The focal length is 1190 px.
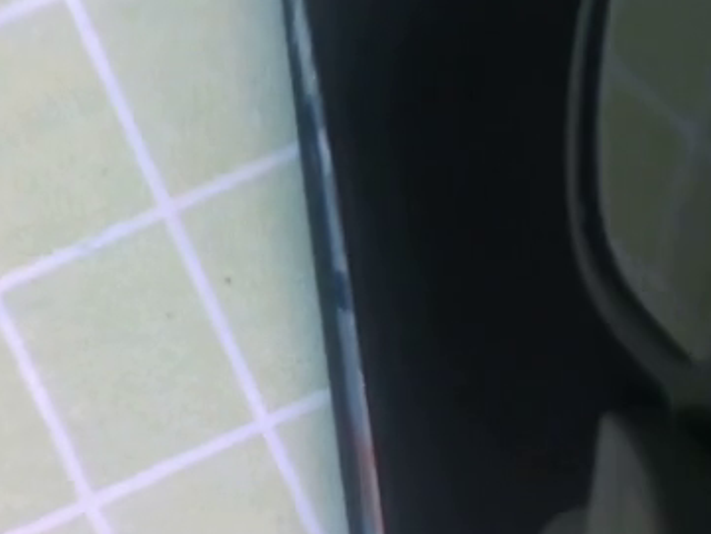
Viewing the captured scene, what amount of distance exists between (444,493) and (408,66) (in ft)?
0.262

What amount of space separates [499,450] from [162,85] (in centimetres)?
9.9

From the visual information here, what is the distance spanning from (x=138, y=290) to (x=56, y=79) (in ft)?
0.152

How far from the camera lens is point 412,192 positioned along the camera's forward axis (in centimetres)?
22.3

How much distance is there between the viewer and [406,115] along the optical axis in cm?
22.2

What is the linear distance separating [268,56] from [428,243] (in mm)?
56

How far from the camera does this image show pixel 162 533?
24.6 cm

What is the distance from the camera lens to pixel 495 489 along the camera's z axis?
226 millimetres

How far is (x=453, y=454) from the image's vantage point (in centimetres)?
22.5

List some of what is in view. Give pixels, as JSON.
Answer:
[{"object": "glasses", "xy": [708, 142]}]

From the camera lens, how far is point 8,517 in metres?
0.242

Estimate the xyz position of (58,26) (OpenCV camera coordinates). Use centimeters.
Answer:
(-6.1, -5.0, 24.4)

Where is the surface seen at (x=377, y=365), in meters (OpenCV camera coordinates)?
(0.004, 0.018, 0.224)

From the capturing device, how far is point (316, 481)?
9.78 inches

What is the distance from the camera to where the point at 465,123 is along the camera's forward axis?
223 mm
